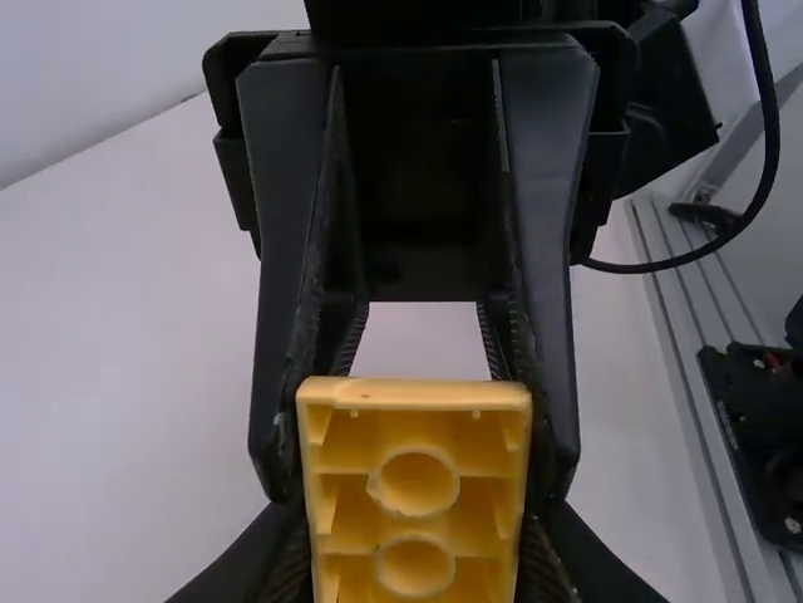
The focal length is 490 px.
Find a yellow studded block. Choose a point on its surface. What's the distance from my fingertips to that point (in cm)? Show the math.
Where the fingertips would meet: at (414, 484), depth: about 9.5 cm
Yellow studded block: at (417, 464), depth: about 7.3 cm
Forward = object depth - fingertip depth = 7.3 - 9.5 = -2.2 cm
Right of the fingertips: about 0.0 cm
Down from the fingertips: about -1.1 cm
Straight-line distance = sqrt(forward^2 + right^2 + down^2) = sqrt((-2.2)^2 + 0.0^2 + (-1.1)^2) = 2.5 cm
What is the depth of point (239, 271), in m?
0.451
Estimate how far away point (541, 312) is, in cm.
7.1
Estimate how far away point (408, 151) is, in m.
0.116
